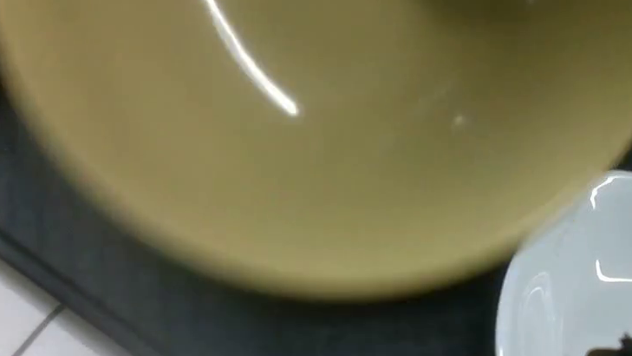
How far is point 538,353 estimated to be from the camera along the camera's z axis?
269 mm

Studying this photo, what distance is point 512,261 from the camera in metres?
0.278

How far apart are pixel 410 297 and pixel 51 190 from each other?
0.480ft

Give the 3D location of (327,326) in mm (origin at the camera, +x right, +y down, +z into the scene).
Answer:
(4, 55, 289)

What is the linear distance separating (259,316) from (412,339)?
5.7cm

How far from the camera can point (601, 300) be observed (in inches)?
11.51

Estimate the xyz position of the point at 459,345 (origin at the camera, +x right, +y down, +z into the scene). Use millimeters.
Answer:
(53, 62, 286)

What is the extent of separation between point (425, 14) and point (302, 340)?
123 millimetres

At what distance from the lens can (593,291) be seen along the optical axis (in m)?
0.292

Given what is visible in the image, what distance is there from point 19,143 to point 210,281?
101 millimetres

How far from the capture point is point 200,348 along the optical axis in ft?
0.927

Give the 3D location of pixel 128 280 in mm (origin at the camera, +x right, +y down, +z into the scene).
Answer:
(-69, 38, 297)

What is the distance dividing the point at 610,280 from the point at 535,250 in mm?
40

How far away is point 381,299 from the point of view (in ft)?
0.971

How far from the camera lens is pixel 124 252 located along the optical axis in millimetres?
304

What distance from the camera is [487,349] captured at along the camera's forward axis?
286 millimetres

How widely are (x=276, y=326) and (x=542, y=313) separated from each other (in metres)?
0.097

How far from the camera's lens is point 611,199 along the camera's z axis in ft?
0.958
